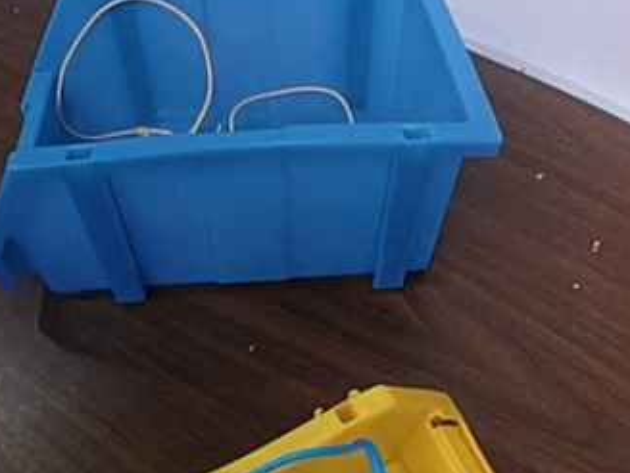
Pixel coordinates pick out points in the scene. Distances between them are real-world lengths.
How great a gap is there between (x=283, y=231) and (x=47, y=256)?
11.8 cm

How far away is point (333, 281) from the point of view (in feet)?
1.14

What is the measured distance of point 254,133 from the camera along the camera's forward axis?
0.835 feet

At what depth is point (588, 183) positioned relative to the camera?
40.1cm

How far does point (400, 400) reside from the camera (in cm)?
23.2

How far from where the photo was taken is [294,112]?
0.41 m

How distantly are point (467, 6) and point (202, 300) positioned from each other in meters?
0.32

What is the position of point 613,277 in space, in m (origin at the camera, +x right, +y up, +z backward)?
(0.176, -0.020, -0.356)

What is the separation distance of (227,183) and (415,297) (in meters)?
0.13

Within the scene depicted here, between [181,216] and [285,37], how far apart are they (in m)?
0.14

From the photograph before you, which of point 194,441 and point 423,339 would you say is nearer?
point 194,441

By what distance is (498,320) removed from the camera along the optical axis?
13.25 inches

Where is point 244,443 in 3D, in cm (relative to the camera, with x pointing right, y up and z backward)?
(-3.2, -9.6, -29.2)

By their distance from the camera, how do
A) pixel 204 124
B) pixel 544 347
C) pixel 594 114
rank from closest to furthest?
pixel 544 347
pixel 204 124
pixel 594 114

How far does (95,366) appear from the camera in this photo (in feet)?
1.03

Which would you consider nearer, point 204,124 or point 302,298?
point 302,298

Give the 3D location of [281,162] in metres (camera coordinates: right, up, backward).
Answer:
(-0.014, 0.030, -0.267)

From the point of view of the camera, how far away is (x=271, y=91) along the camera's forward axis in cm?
40.3

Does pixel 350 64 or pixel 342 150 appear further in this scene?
pixel 350 64

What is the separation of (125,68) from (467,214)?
0.728ft

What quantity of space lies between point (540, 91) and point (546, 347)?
21.2 cm

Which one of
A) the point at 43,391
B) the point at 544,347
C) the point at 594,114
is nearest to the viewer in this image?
the point at 43,391

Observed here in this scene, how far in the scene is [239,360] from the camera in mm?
318
